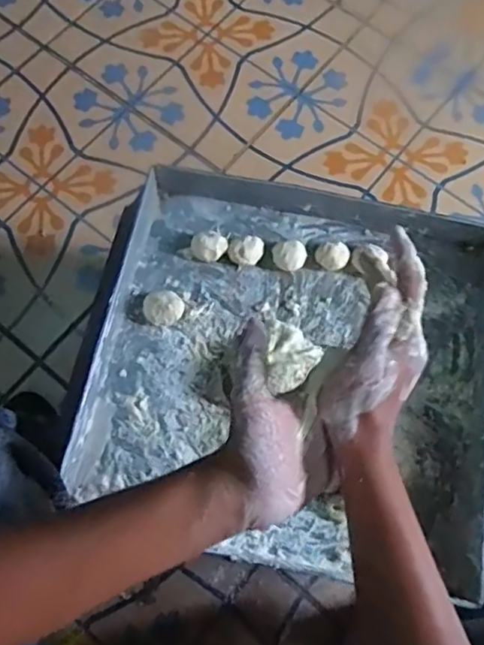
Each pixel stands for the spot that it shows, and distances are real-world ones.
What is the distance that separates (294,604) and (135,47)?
112.9 cm

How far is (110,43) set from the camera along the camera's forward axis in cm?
121.9

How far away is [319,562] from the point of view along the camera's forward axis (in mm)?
631

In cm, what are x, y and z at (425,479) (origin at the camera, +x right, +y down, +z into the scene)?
(21.5, 18.5, 66.7)

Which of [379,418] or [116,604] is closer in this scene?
[379,418]

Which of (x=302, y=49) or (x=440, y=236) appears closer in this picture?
(x=440, y=236)

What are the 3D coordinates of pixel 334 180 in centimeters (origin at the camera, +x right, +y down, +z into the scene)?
(18.2, -27.8, 111.3)

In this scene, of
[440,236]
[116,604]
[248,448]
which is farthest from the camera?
[116,604]

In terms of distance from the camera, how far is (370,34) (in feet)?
4.136

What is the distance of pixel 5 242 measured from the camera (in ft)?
3.540

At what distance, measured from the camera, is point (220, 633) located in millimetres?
855

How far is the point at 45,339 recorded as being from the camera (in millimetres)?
1019

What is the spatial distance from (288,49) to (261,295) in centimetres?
73.3

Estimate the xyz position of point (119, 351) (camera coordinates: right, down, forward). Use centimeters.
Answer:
(-15.3, 3.7, 70.8)

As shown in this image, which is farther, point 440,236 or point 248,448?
point 440,236

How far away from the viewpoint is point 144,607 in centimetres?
84.8

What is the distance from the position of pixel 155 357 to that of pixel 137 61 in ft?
2.575

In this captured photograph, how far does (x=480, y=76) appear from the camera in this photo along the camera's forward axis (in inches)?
45.82

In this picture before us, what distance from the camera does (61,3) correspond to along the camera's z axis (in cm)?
124.8

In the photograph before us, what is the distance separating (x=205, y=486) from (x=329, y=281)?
428 millimetres

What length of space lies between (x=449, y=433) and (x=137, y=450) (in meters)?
0.371

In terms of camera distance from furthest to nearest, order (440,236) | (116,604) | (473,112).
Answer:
(473,112) > (116,604) > (440,236)

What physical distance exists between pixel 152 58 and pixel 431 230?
0.775 meters
